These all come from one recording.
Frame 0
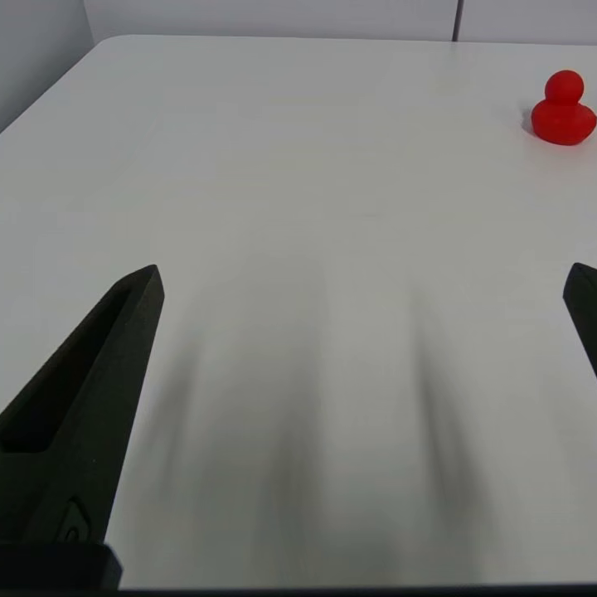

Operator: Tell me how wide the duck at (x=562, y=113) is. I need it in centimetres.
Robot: 4.2
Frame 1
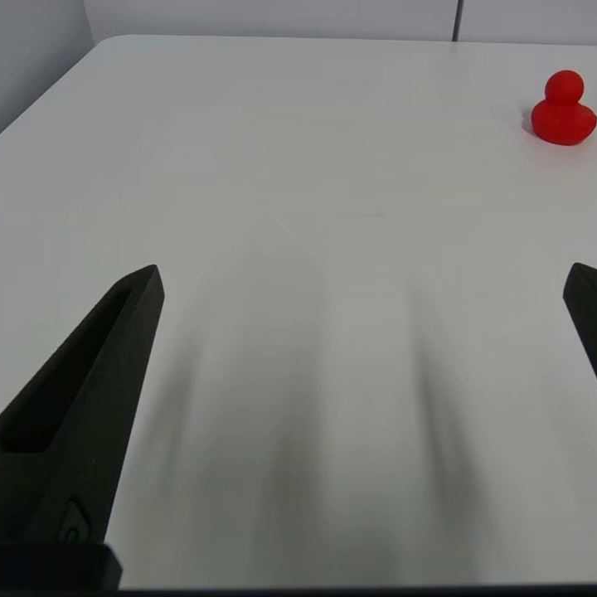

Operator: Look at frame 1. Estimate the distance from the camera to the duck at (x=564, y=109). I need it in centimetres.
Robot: 38.2
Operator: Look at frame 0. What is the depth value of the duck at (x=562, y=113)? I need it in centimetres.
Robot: 38.2
